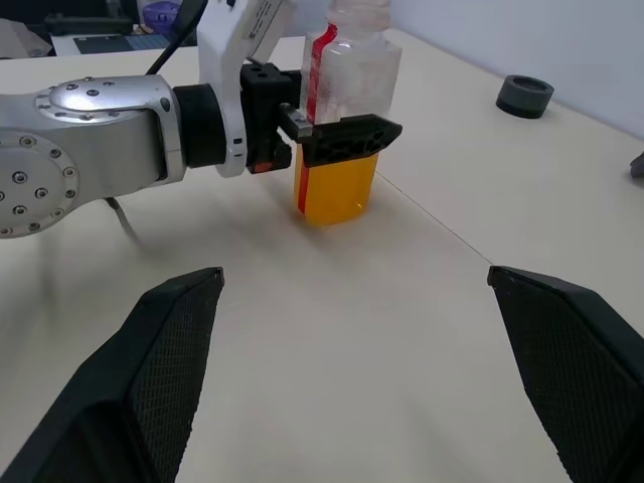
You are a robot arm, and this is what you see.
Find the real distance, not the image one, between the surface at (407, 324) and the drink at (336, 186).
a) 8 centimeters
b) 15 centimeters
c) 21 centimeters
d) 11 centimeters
d
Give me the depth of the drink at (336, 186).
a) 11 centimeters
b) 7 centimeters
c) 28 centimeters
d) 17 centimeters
c
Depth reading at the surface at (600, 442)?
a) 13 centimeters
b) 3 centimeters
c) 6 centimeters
c
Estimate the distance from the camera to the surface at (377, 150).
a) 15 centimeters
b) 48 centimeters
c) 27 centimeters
c
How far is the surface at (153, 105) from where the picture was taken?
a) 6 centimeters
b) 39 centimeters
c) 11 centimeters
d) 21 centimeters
d
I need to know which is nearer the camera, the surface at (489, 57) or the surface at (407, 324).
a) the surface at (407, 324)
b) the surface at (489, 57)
a
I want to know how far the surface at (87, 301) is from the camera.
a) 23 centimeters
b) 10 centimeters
a
